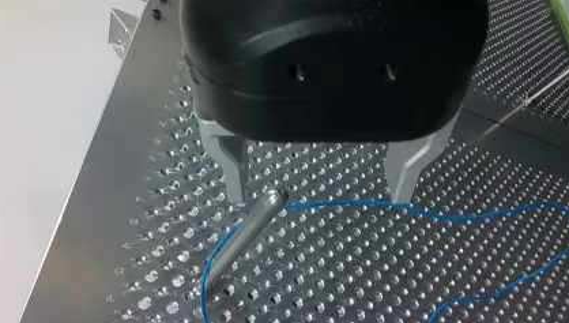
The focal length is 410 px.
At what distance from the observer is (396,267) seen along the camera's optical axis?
404 mm

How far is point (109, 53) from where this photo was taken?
1.394 feet

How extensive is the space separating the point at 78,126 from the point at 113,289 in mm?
151

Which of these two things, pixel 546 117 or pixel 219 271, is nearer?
pixel 219 271

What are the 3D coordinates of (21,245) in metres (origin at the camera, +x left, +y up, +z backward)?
(0.183, -0.059, -0.288)

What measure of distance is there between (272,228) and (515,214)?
335mm

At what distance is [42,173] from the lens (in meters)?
0.322

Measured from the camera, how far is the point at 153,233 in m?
0.327

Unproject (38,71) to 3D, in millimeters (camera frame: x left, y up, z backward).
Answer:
(223, 81, -381)

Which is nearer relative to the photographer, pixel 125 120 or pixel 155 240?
pixel 155 240

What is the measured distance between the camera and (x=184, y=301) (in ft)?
1.015

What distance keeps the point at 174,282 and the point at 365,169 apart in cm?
23.8

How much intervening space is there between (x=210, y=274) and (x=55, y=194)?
13.6cm

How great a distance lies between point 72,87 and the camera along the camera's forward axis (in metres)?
0.385

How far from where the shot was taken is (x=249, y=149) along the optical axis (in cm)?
40.8

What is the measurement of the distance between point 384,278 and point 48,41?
0.394m

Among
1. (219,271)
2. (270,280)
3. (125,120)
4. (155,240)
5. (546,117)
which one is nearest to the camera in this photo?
(219,271)

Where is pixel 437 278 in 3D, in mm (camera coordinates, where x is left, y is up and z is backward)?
(-156, -119, -418)

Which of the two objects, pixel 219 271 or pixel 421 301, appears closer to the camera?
pixel 219 271

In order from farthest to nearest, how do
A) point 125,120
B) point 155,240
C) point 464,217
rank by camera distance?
point 464,217 → point 125,120 → point 155,240

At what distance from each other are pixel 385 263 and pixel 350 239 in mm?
42

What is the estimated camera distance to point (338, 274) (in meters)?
0.374

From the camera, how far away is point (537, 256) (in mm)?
495
